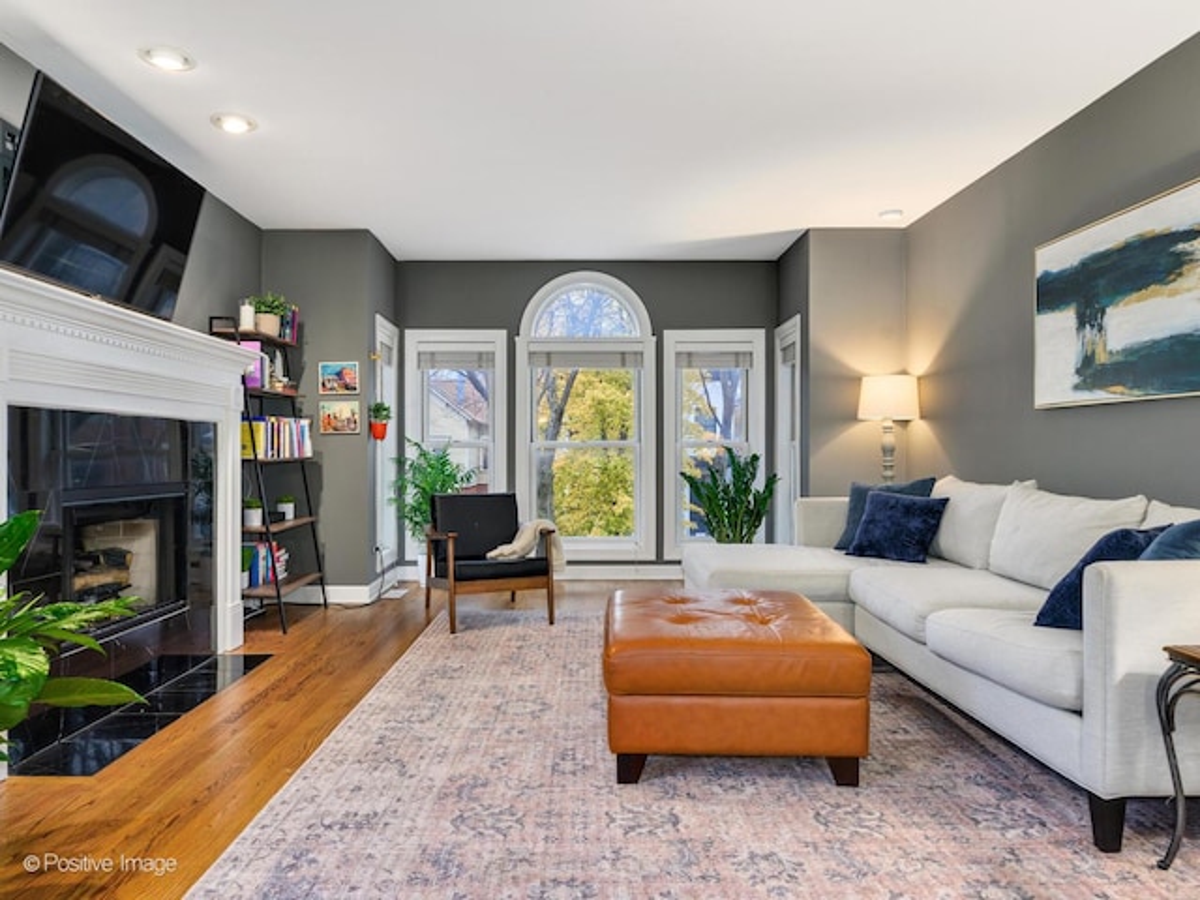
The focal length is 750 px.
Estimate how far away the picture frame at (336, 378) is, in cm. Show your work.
Opposite edges: (317, 378), (359, 378)
Real size ≈ 28.7 cm
Apparent size = 359 - 317 = 42 px
Depth = focal length * real size / apparent size = 750 * 28.7 / 42 = 512.5 cm
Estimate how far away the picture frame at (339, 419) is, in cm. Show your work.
Opposite edges: (318, 417), (360, 417)
Real size ≈ 29.5 cm
Apparent size = 360 - 318 = 42 px
Depth = focal length * real size / apparent size = 750 * 29.5 / 42 = 526.8 cm
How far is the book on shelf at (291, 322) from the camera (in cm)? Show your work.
Opposite edges: (293, 305), (290, 343)
Real size ≈ 24.8 cm
Apparent size = sqrt((293 - 290)^2 + (343 - 305)^2) = 38 px
Depth = focal length * real size / apparent size = 750 * 24.8 / 38 = 489.5 cm
